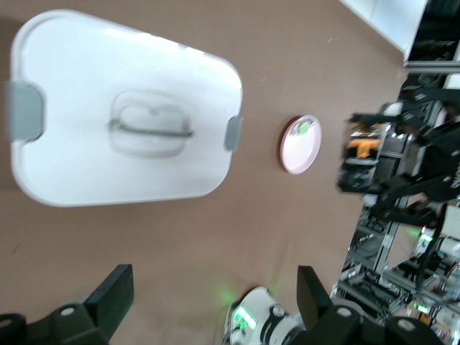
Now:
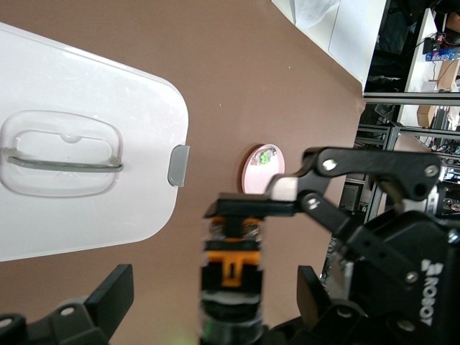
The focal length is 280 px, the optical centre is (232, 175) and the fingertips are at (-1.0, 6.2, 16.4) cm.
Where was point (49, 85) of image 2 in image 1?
[142, 69]
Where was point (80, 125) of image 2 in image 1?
[162, 100]
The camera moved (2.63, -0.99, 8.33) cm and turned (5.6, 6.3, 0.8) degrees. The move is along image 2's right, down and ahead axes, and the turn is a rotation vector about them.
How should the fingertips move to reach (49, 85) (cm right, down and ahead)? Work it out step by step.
In image 1: (142, 69)
Lens distortion: small
With the camera's turn undone = (142, 69) rotated by (-5.6, -6.3, -0.8) degrees = (109, 97)
Disparity in x = 109 − 49 = 60 px
Pixels from centre = 109 − 232 = -123 px
Depth = (focal length × move right − pixels from centre × move ahead) ÷ disparity = (280 × 2.63 − (-123) × 8.33) ÷ 60 = (736.4 − (-1024.59)) ÷ 60 = 1760.99 ÷ 60 = 29.3 cm
Right of the camera ≈ -19.4 cm
Down from the camera ≈ -9.6 cm
Offset = (right, down, depth) − fingertips = (-19.4, -9.6, 29.3) − (-1.0, 6.2, 16.4) = (-18.4, -15.8, 12.9) cm
Would the fingertips close on that exact spot? no
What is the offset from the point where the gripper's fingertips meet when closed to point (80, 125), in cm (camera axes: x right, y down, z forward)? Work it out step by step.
In image 1: (162, 100)
Lens distortion: small
With the camera's turn undone = (162, 100) rotated by (-5.6, -6.3, -0.8) degrees = (129, 128)
Disparity in x = 129 − 80 = 49 px
Pixels from centre = 129 − 232 = -103 px
Depth = (focal length × move right − pixels from centre × move ahead) ÷ disparity = (280 × 2.63 − (-103) × 8.33) ÷ 49 = (736.4 − (-857.99)) ÷ 49 = 1594.39 ÷ 49 = 32.5 cm
Right of the camera ≈ -17.8 cm
Down from the camera ≈ -5.9 cm
Offset = (right, down, depth) − fingertips = (-17.8, -5.9, 32.5) − (-1.0, 6.2, 16.4) = (-16.8, -12.1, 16.1) cm
Would the fingertips close on that exact spot? no
